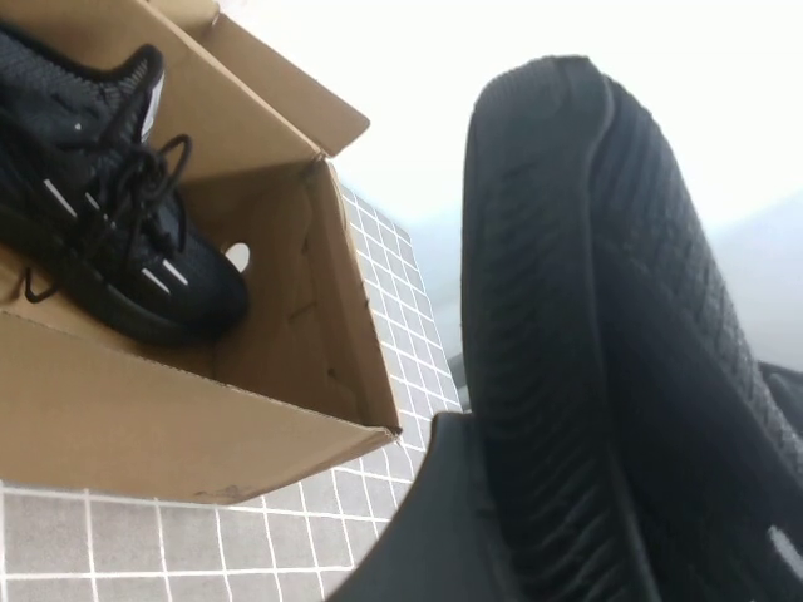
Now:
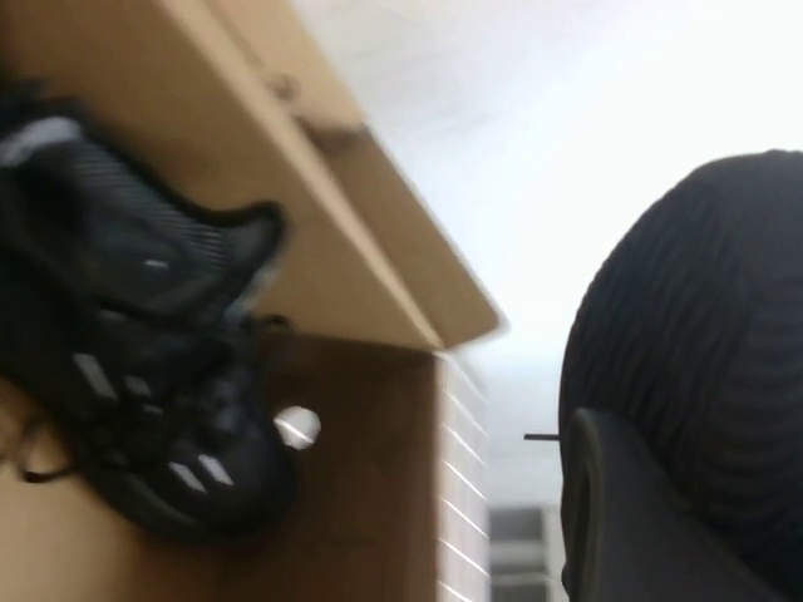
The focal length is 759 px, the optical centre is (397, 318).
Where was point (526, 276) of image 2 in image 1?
[405, 117]
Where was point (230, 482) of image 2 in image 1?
[185, 281]
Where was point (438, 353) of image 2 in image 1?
[322, 158]
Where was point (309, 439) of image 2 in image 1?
[247, 262]
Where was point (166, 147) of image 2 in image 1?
[54, 28]
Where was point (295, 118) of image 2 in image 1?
[156, 18]
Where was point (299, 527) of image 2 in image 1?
[258, 321]
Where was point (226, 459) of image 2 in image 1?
[177, 262]
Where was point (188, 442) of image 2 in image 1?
[146, 249]
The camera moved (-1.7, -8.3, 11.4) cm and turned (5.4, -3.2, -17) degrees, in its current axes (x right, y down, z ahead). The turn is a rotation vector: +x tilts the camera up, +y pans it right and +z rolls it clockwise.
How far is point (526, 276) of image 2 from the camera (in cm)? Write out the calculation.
In image 1: (405, 117)
Lens distortion: small
Without the rotation = (405, 117) rotated by (-5.4, 3.2, 17) degrees = (493, 207)
Parallax in y = 207 - 276 = -69 px
Pixels from centre = 207 - 318 = -111 px
Depth = (focal length * move down - pixels from centre * move ahead) / parallax = (759 * (-8.3) - (-111) * 11.4) / (-69) = (-6299.7 - (-1265.4)) / (-69) = -5034.3 / (-69) = 73.0 cm
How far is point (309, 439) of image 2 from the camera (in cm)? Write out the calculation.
In image 1: (247, 262)
Lens distortion: small
Without the rotation = (247, 262) rotated by (-5.4, 3.2, 17) degrees = (303, 298)
Parallax in y = 298 - 439 = -141 px
Pixels from centre = 298 - 318 = -20 px
Depth = (focal length * move down - pixels from centre * move ahead) / parallax = (759 * (-8.3) - (-20) * 11.4) / (-141) = (-6299.7 - (-228)) / (-141) = -6071.7 / (-141) = 43.1 cm
